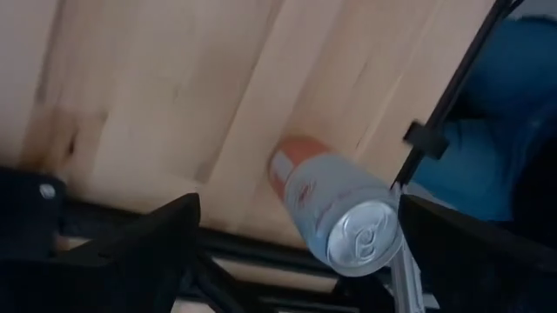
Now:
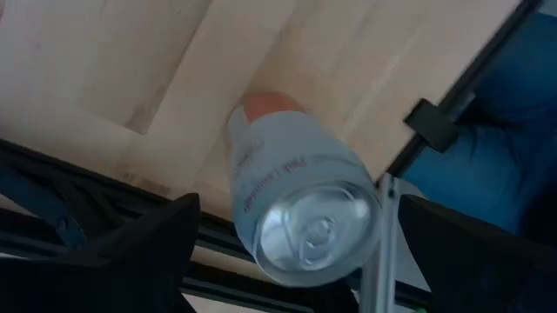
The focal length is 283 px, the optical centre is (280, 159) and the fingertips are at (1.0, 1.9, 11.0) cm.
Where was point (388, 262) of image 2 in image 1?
[410, 262]
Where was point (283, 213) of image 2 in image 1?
[342, 228]
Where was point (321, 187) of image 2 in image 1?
[363, 206]
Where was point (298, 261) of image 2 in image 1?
[355, 258]
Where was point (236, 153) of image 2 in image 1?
[292, 189]
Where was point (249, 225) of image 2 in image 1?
[321, 241]
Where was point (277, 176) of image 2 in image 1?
[334, 204]
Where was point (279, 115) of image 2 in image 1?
[316, 159]
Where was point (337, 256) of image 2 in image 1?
[378, 252]
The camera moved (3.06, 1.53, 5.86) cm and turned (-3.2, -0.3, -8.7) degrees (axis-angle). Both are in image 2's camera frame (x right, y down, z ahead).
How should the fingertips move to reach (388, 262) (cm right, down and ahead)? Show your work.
Match in image 1: (410, 262)
Lens distortion: small
Without the rotation = (410, 262) rotated by (3.2, 0.3, 8.7) degrees = (394, 263)
Parallax in x = 394 - 388 = 6 px, too small to triangulate
Estimated depth ≈ 22.6 cm
Right of the camera = (x - centre x) * depth / focal length = (388 - 280) * 22.6 / 283 = 8.6 cm
Down from the camera = (y - centre y) * depth / focal length = (262 - 159) * 22.6 / 283 = 8.2 cm
From the fingertips = (right, down, depth) - fingertips = (8.6, 8.2, 22.6) - (1.0, 1.9, 11.0) = (7.6, 6.3, 11.6) cm
Between the fingers? no
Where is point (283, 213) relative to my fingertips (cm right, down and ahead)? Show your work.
Match in image 1: (342, 228)
Lens distortion: small
Without the rotation = (342, 228) rotated by (3.2, 0.3, 8.7) degrees = (333, 220)
Parallax in x = 333 - 283 = 50 px
Pixels from centre = 333 - 280 = 53 px
Depth = (focal length * move right - pixels from centre * move ahead) / parallax = (283 * 3.06 - 53 * 5.86) / 50 = (865.98 - 310.58) / 50 = 555.4 / 50 = 11.1 cm
Right of the camera = (x - centre x) * depth / focal length = (283 - 280) * 11.1 / 283 = 0.1 cm
Down from the camera = (y - centre y) * depth / focal length = (213 - 159) * 11.1 / 283 = 2.1 cm
From the fingertips = (right, down, depth) - fingertips = (0.1, 2.1, 11.1) - (1.0, 1.9, 11.0) = (-0.9, 0.2, 0.1) cm
Between the fingers? yes
